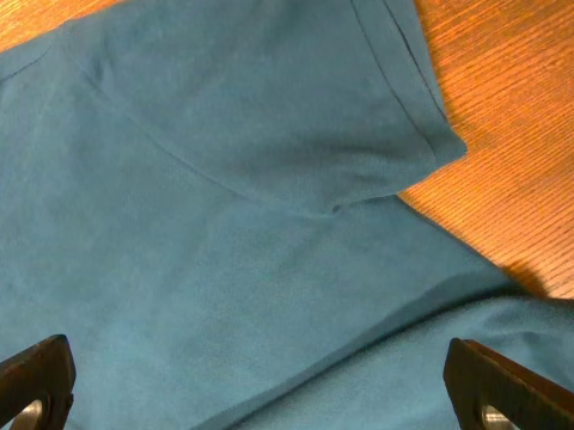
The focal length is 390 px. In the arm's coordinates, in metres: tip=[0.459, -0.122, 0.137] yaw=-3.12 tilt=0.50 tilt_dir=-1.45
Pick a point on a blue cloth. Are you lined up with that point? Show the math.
Blue cloth: pixel (150, 172)
Where the gripper would land: (281, 286)
Error right in the image ≈ -0.084 m
Error up in the image ≈ 0.071 m
Image right, in the arm's axes = (cos(yaw), sin(yaw)) = (cos(-3.12), sin(-3.12)) = (-1.000, -0.022)
Image up, in the arm's axes = (-sin(yaw), cos(yaw)) = (0.022, -1.000)
Move = error right · image right + error up · image up = -0.084 · (-1.000, -0.022) + 0.071 · (0.022, -1.000) = (0.086, -0.069) m
Target = tip + move = (0.459, -0.122) + (0.086, -0.069) = (0.545, -0.191) m
Distance to move = √(0.086² + (-0.069)²) = 0.110 m
Lined up (within 0.02 m)? 0.110 ≥ 0.02, so no
